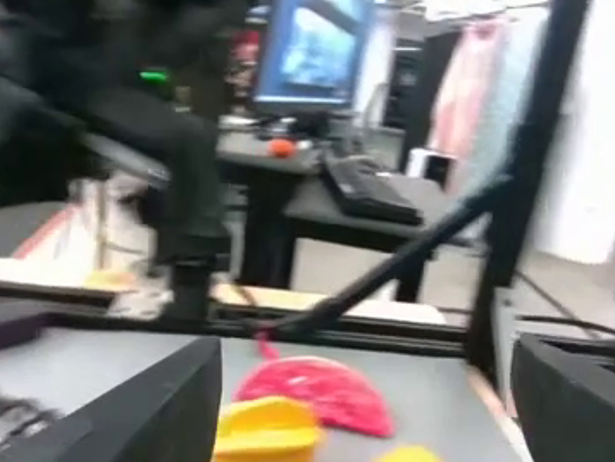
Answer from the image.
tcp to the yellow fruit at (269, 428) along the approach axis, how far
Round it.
Along the tool axis, the yellow fruit at (269, 428) sits beyond the tool tip by 27 cm.

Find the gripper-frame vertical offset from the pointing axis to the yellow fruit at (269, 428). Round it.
In the gripper frame, the vertical correction needed to align with the yellow fruit at (269, 428) is 22 cm down.

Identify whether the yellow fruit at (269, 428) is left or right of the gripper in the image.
With the gripper as reference, the yellow fruit at (269, 428) sits to the left.

